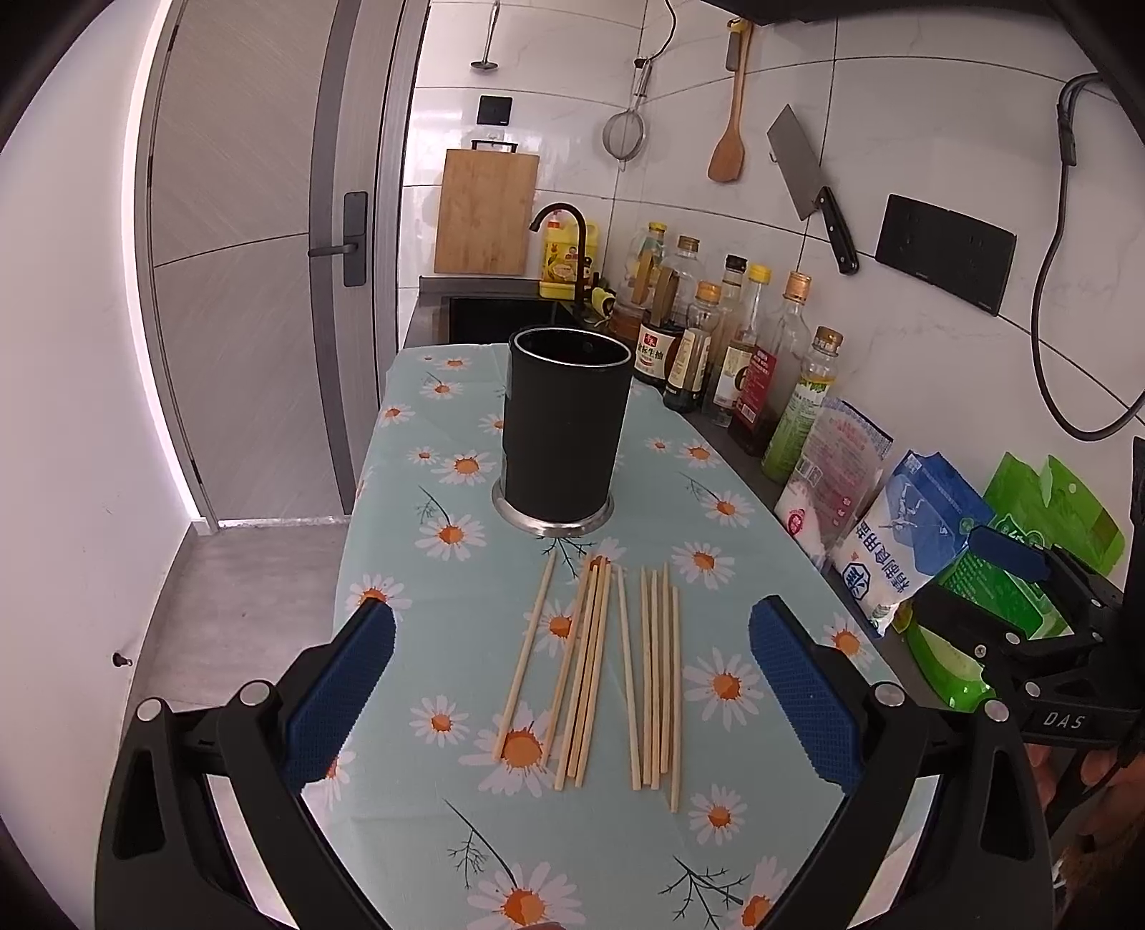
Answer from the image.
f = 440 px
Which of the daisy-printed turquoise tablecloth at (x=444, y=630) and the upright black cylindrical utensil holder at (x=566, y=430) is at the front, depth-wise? daisy-printed turquoise tablecloth
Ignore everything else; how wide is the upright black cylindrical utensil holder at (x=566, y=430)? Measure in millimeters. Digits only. 99
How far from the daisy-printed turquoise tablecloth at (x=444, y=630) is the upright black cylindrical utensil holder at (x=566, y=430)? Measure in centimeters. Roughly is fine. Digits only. 18
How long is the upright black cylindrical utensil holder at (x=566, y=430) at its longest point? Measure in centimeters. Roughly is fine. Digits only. 18
